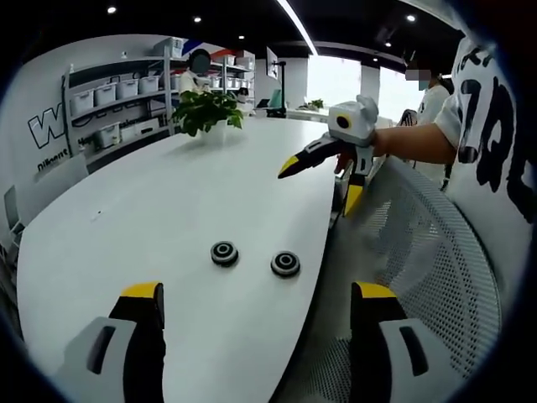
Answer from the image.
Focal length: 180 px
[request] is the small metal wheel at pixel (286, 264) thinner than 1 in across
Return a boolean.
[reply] False
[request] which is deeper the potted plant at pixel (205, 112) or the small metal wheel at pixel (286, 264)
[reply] The potted plant
